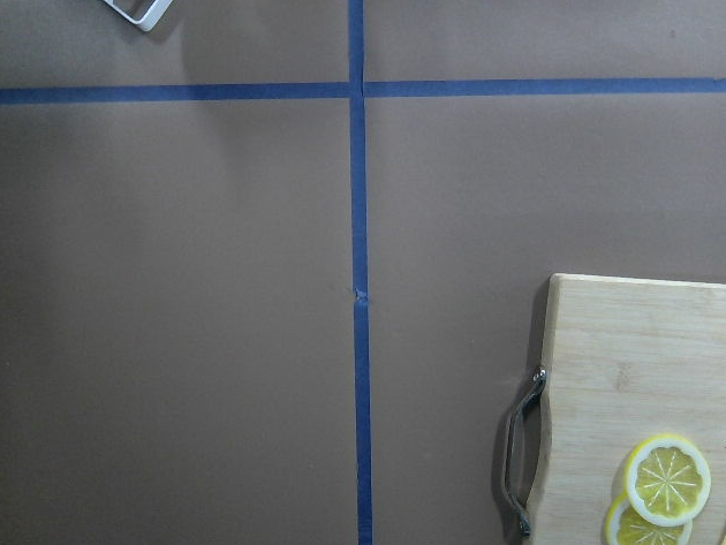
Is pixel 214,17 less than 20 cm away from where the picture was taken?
nope

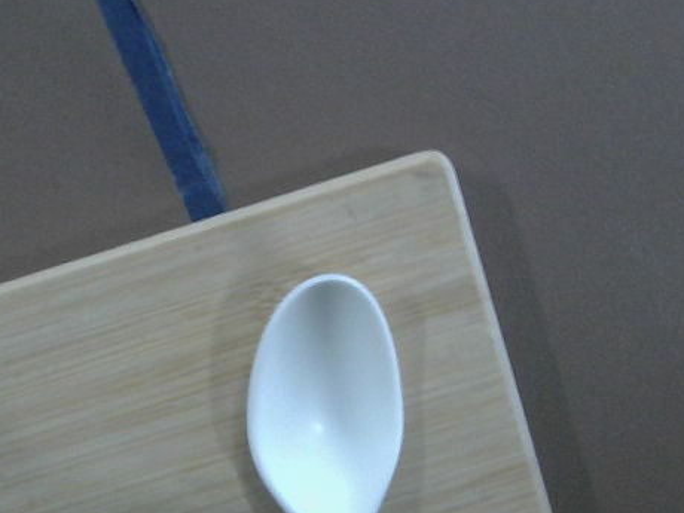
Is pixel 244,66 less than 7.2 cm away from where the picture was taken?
nope

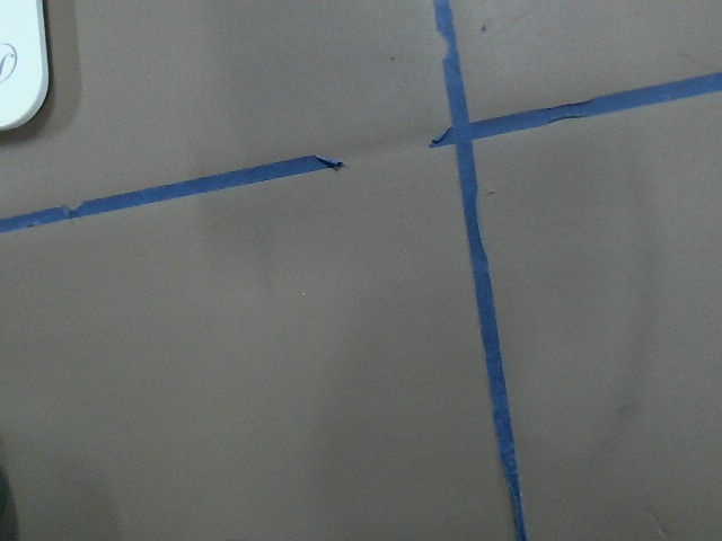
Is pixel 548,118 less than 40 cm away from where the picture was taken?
yep

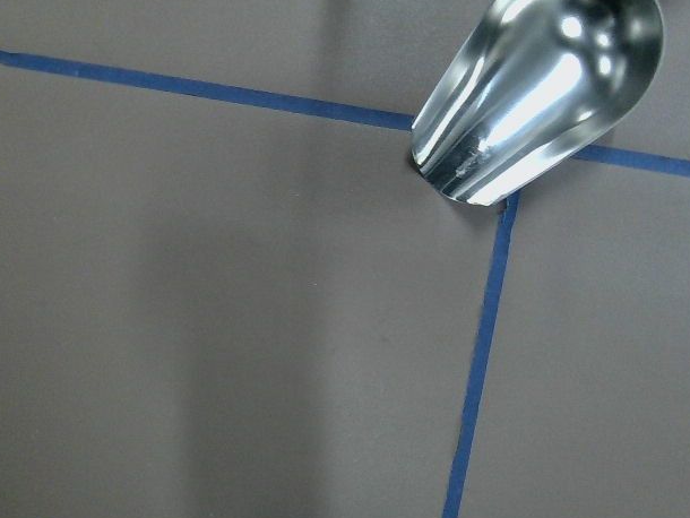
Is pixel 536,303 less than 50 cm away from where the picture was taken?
yep

